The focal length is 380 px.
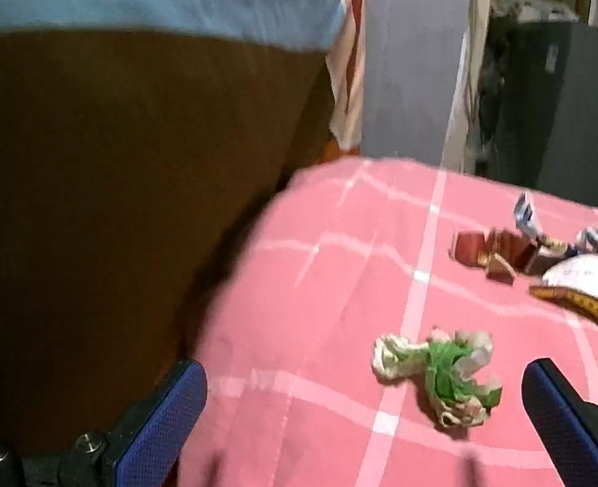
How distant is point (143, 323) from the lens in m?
0.158

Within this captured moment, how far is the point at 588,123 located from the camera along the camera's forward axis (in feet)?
2.887

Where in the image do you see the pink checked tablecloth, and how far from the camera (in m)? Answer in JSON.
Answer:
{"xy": [334, 485], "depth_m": 0.120}

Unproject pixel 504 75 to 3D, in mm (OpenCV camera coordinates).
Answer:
(849, -734, 1325)

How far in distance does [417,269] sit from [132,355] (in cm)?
16.7

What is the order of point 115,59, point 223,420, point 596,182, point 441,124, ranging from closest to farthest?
point 115,59, point 223,420, point 441,124, point 596,182

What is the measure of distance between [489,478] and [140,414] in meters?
0.130

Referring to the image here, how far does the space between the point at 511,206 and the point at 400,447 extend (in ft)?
0.977

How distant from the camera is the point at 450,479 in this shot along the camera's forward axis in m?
0.118

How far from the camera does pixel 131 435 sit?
0.074 meters

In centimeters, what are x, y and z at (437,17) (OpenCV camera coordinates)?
(24.9, -44.2, 59.9)

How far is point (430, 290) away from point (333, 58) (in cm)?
34.0

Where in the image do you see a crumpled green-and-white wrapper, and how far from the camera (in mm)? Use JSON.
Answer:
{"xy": [442, 374], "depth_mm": 136}

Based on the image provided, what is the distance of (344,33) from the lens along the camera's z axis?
0.433m

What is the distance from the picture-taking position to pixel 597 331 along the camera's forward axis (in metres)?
0.175

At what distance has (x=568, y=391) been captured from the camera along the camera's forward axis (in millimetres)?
74

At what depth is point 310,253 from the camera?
22.7cm

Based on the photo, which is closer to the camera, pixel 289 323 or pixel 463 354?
pixel 463 354

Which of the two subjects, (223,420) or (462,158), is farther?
(462,158)
